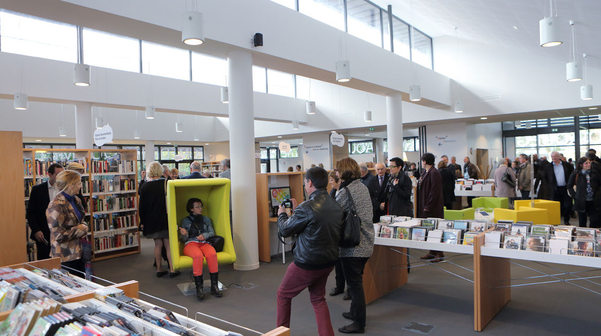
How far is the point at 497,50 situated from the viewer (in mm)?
12289

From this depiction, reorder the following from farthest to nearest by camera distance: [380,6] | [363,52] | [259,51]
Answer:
[380,6], [363,52], [259,51]

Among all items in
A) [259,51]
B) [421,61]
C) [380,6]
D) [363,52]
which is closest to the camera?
[259,51]

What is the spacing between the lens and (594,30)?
20.3 feet

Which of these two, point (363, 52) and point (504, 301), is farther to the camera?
point (363, 52)

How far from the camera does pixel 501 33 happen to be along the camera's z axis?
361 inches

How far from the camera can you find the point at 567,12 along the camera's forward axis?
5.58 meters

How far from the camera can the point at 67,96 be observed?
9.12 m

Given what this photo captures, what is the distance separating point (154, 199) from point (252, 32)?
3067 millimetres

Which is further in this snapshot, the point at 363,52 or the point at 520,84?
the point at 520,84

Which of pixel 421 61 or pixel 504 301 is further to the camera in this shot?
pixel 421 61

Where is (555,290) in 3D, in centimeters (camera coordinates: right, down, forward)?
(298, 144, 450)

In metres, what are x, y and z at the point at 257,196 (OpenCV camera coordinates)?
(-0.75, 0.48, 6.66)

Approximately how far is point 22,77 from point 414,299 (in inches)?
361

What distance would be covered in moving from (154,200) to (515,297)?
4.94 metres

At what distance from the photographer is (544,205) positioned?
25.2 ft

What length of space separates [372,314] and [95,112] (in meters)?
13.2

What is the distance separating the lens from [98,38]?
10703mm

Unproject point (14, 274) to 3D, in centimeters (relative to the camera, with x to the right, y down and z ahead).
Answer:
(-199, 75, 269)

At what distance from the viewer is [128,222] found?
734 centimetres

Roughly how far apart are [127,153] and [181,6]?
3544 millimetres

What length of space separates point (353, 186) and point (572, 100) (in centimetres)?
1085

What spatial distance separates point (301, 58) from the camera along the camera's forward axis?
718 cm
